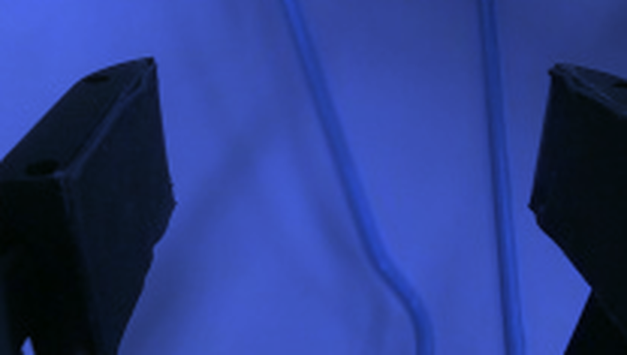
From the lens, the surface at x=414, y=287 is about 166 mm away.
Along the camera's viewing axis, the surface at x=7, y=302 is 69 mm out.
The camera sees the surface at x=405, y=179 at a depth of 174 mm.
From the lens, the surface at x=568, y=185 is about 106 mm away.
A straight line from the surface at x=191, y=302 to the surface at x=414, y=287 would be 56 mm long.
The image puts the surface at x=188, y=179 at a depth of 153 mm.
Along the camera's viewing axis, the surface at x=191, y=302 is 146 mm out.
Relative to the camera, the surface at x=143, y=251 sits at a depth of 102 mm.
